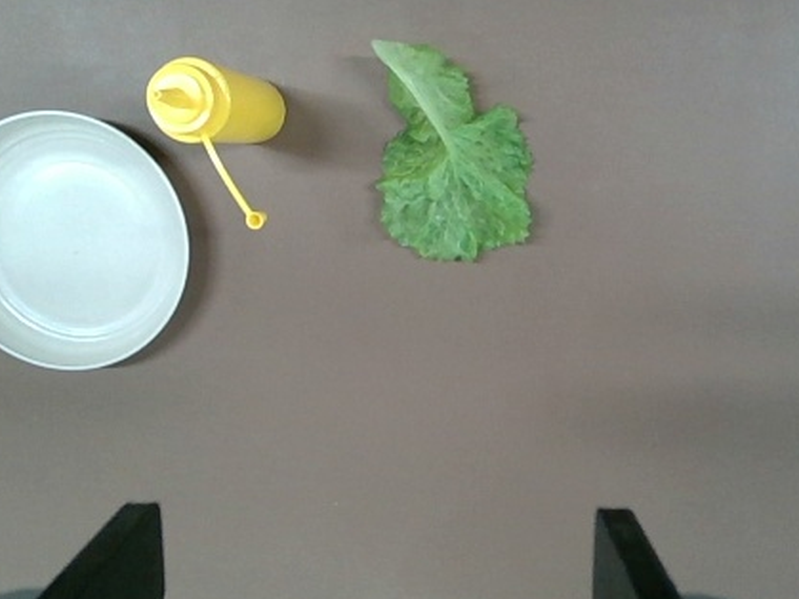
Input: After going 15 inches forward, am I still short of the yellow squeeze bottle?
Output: No
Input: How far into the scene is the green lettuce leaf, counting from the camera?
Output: About 20.8 inches
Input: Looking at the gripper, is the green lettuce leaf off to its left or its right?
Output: Right
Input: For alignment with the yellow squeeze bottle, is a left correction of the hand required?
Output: Yes
